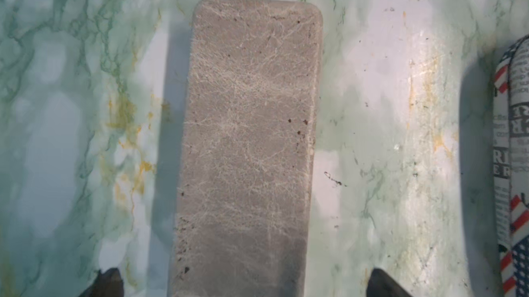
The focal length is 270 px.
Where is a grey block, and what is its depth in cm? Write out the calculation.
Position in the image: (236, 272)
Edges: (180, 170), (311, 181)
Span in the image = √((311 - 180)² + (181 - 170)²) = 131 px
Actual span ≈ 6.5 cm
Depth = focal length · actual span / span in the image = 270 · 6.5 / 131 = 13.4 cm
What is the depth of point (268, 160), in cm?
13.2
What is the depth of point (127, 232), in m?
0.168
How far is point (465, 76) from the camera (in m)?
0.159
